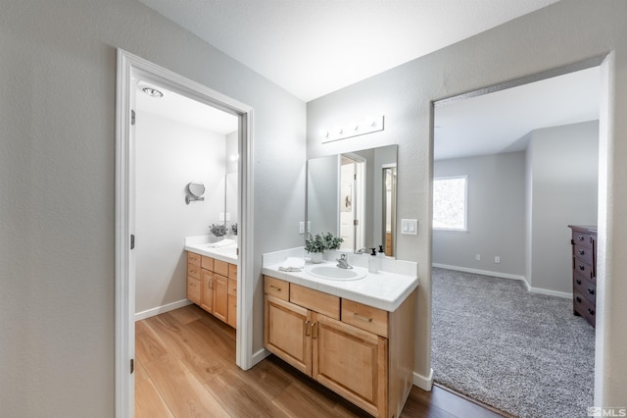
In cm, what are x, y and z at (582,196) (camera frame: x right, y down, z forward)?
(392, -18, 330)

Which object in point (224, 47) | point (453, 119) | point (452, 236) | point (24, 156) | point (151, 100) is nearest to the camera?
point (24, 156)

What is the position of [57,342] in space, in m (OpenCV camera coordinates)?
(-1.23, 0.64, 1.09)

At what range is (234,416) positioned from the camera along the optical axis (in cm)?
147

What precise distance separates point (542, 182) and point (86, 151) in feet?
17.6

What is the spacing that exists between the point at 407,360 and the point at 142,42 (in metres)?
2.67

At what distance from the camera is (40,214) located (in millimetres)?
1056

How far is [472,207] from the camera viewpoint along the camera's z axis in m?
4.93

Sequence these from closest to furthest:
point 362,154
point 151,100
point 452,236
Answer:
point 362,154 < point 151,100 < point 452,236

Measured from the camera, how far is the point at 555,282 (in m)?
3.53

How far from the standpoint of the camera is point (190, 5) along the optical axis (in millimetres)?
1349

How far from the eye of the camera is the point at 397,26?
1.48 meters

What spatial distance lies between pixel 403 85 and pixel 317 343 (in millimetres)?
2116

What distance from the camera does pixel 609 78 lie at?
1166 mm

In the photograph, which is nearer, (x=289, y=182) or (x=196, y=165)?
(x=289, y=182)

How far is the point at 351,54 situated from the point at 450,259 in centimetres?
513

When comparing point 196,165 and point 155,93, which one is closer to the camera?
point 155,93

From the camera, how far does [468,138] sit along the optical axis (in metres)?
3.82

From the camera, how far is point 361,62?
183 cm

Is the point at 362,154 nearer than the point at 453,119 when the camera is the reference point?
Yes

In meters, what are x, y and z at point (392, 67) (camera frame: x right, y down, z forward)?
(0.66, -1.18, 1.89)

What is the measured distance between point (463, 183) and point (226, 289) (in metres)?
5.24

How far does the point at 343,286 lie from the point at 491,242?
15.6 ft
